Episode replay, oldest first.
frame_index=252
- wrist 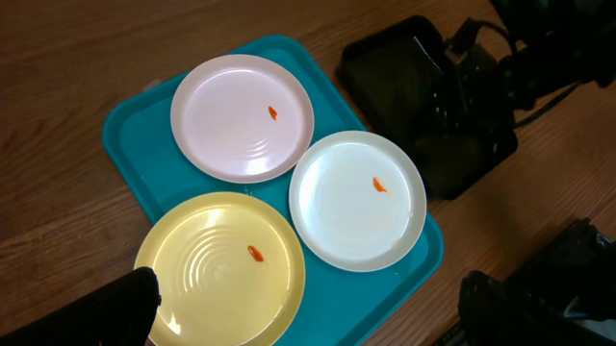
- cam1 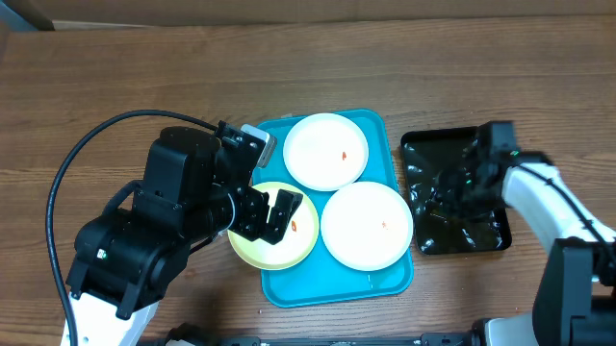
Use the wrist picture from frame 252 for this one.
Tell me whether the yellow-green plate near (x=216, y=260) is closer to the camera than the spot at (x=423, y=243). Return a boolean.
True
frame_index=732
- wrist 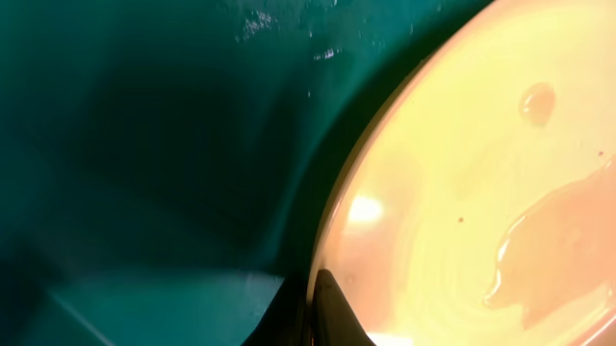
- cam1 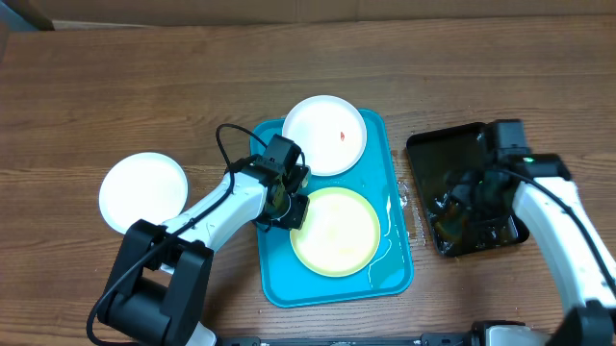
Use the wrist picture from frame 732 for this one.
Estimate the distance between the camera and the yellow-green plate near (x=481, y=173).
10.6 centimetres.
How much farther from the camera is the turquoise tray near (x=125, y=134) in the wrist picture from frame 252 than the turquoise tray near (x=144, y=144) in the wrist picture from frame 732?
31.5 centimetres.
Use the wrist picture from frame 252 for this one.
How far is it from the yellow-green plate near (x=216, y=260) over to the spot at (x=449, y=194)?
33.9 centimetres.
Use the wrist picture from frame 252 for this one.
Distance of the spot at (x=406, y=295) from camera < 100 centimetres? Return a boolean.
True
